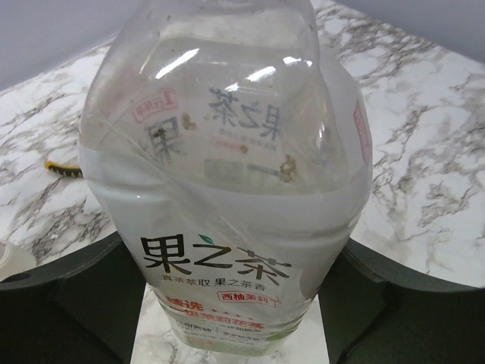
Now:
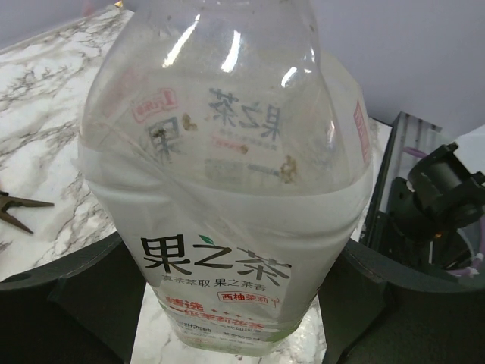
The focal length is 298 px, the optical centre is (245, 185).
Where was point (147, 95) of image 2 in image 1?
moved
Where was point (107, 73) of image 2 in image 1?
moved
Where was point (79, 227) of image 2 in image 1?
hidden
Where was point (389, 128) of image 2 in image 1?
out of view
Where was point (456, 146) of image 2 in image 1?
out of view
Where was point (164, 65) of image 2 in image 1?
moved
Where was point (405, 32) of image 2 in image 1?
out of view
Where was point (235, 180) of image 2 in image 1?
moved
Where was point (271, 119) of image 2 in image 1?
moved
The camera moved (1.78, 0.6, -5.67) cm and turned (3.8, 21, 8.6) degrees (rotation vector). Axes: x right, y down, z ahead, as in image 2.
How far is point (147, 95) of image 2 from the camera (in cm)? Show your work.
Match in image 1: it moved, so can't triangulate
Depth ~ 7.4 cm
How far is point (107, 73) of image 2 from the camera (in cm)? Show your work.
Match in image 1: it moved, so can't triangulate
Depth ~ 7.9 cm
